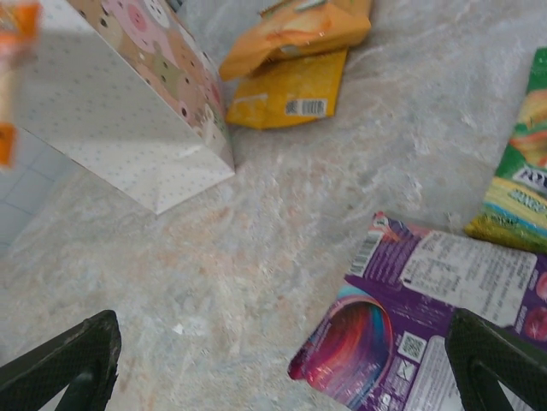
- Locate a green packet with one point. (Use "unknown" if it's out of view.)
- (521, 180)
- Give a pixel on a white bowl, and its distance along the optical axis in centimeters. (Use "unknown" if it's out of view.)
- unknown
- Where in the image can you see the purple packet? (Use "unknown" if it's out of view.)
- (427, 309)
